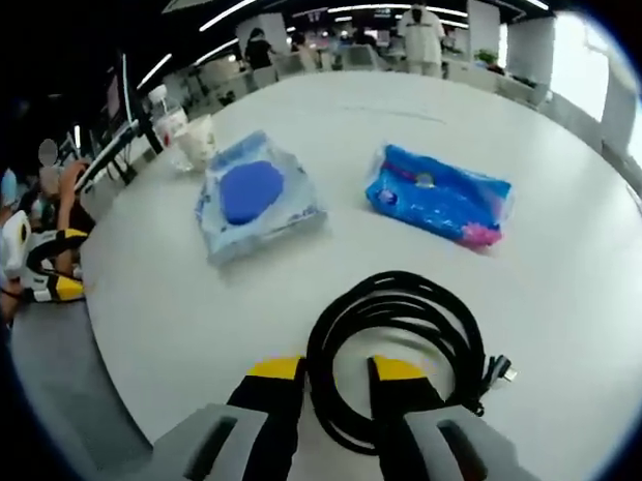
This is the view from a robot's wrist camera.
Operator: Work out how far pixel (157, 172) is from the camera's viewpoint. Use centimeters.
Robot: 40.8 cm
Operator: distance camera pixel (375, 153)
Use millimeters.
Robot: 254 mm
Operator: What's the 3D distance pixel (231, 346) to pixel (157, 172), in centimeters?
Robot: 49.7 cm
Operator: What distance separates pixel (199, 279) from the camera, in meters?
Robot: 0.177 m
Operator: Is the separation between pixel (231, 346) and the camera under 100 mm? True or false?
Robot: false
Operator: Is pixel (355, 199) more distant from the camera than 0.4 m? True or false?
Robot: false
